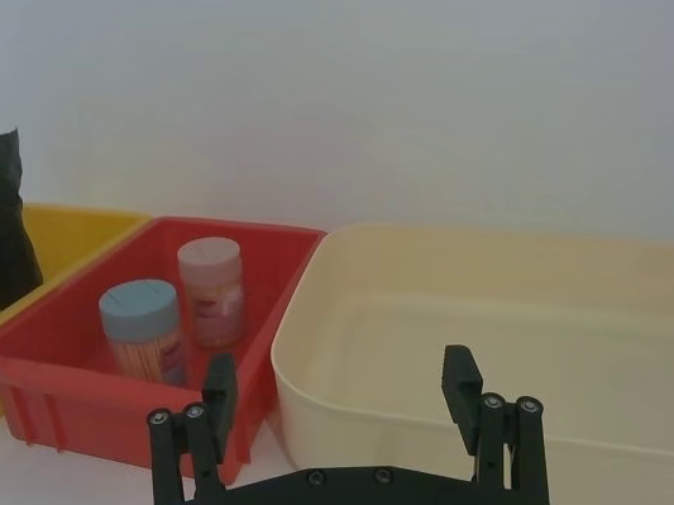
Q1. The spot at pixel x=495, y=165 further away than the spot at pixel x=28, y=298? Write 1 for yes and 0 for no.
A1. 1

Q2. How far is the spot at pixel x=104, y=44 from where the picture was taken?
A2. 50.5 centimetres.

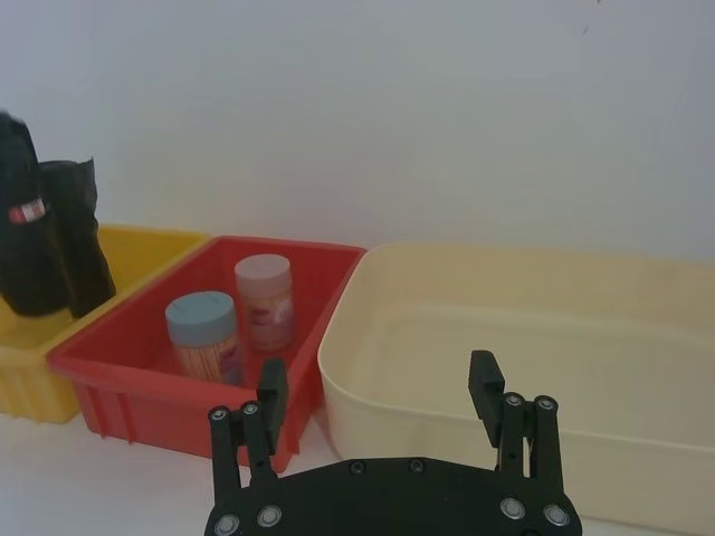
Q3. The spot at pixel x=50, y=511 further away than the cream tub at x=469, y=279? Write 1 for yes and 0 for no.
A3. 0

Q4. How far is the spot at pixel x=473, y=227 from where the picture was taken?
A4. 50.9 centimetres.

